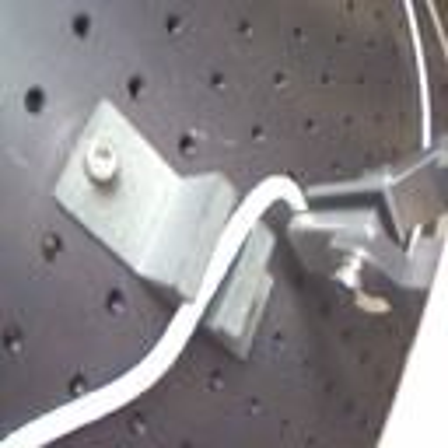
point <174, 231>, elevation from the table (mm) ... 16
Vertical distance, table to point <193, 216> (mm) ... 23
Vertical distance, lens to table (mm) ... 115
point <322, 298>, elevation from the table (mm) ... 0
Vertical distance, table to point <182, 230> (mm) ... 20
